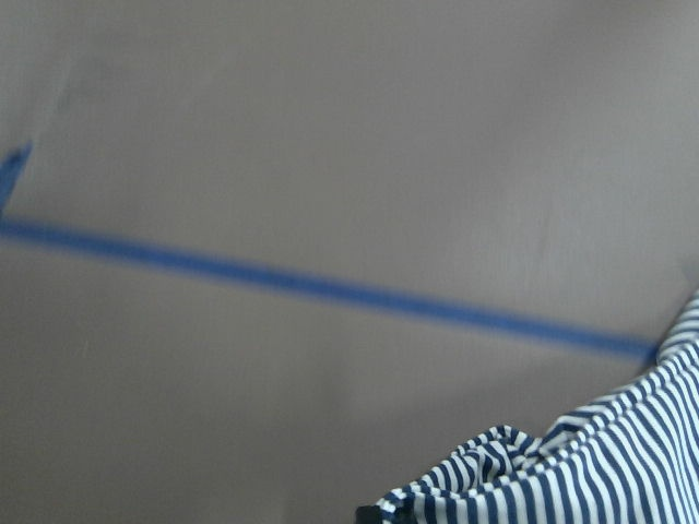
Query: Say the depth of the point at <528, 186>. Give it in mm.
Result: About 291 mm.
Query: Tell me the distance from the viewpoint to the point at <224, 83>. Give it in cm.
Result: Depth: 29.4 cm.
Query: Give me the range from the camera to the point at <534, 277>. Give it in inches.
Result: I'd estimate 10.8 in.
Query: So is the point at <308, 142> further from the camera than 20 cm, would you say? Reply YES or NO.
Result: YES
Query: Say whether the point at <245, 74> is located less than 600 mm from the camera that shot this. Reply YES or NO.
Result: YES
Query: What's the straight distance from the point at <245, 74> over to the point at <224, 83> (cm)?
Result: 1.3 cm or so.
